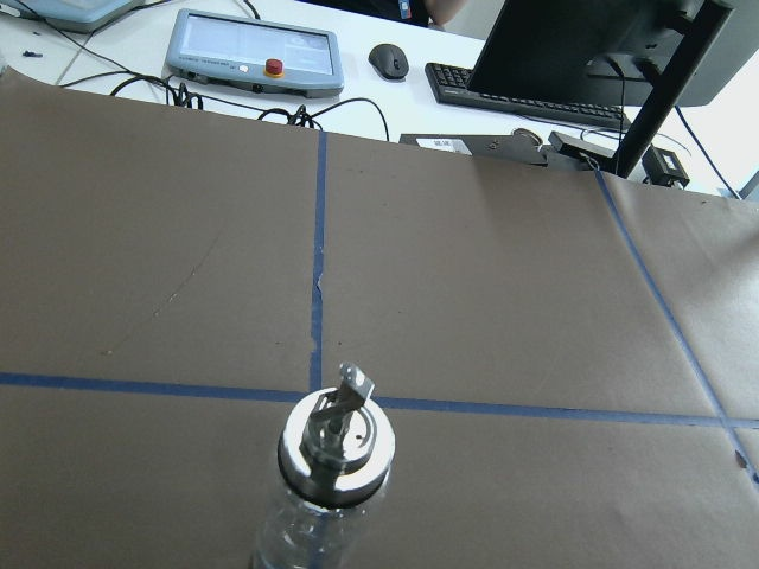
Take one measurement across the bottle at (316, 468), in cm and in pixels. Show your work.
Real size ≈ 5.1 cm
Opposite edges: (278, 460), (385, 485)
Size in pixels = sqrt((385 - 278)^2 + (485 - 460)^2) = 110 px
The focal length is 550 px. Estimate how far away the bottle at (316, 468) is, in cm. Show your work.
Depth = focal length * real size / size in pixels = 550 * 5.1 / 110 = 25.5 cm
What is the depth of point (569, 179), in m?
0.781
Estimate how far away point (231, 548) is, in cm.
35.7
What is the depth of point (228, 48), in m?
0.964
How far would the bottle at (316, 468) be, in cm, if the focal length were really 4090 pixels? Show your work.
Depth = focal length * real size / size in pixels = 4090 * 5.1 / 110 = 189.6 cm
